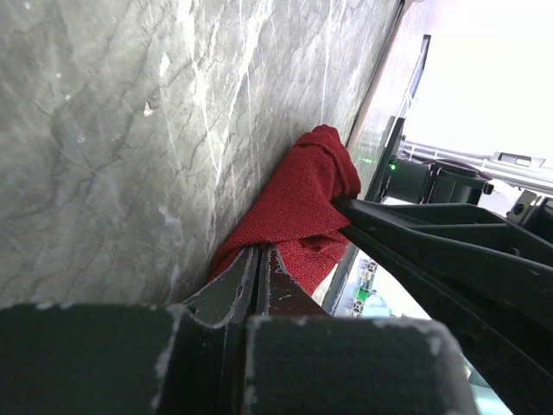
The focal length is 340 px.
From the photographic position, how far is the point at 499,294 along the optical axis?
0.389ft

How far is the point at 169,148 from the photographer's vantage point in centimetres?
9.2

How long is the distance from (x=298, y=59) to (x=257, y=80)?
0.037 meters

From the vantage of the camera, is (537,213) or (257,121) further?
(537,213)

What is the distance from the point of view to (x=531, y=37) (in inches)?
21.34

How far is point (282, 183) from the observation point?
14.9 centimetres

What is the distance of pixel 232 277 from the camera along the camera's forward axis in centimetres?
10.0

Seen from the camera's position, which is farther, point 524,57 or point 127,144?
point 524,57

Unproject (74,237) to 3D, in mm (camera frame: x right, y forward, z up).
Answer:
(-44, 73, -6)

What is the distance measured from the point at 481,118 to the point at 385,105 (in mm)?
435

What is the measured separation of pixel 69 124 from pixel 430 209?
0.161 m

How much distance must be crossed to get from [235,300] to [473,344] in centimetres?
9.7

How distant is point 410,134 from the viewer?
2.761 feet

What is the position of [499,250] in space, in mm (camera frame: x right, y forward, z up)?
(100, 149, -18)

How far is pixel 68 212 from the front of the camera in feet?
0.230

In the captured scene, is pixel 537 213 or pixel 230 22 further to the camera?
pixel 537 213

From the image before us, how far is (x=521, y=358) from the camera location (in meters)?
0.112
